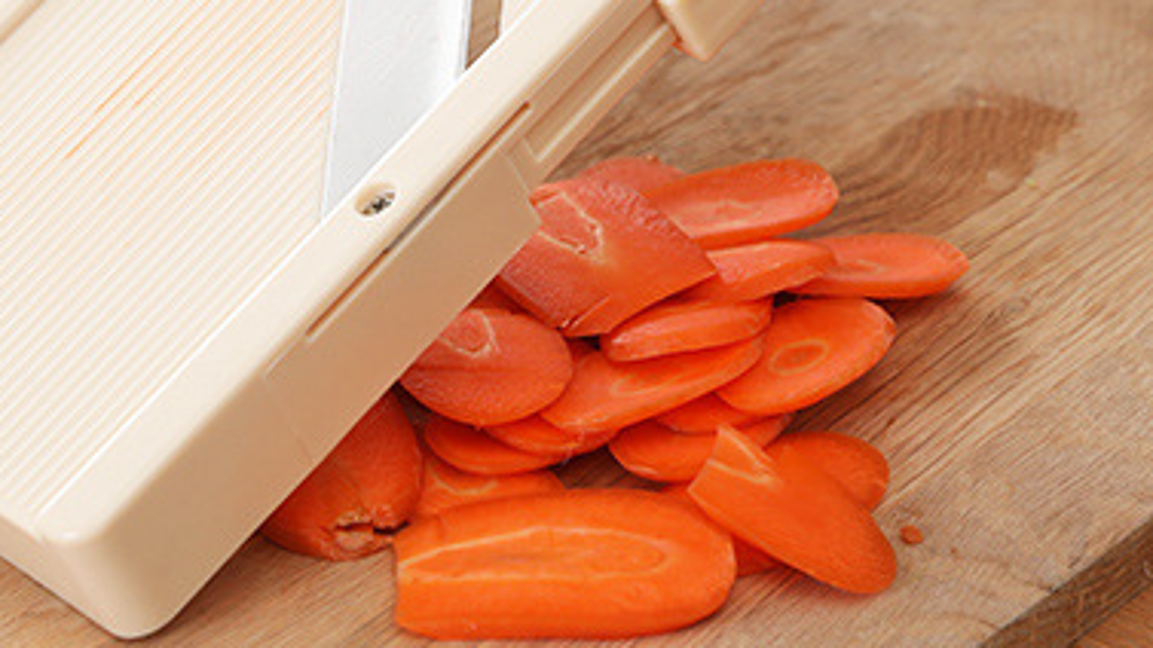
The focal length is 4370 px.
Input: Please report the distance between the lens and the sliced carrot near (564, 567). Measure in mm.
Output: 680
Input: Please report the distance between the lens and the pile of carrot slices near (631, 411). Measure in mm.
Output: 706
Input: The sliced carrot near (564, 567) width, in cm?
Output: 2.2
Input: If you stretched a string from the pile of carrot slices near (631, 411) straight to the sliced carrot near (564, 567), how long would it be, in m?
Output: 0.035
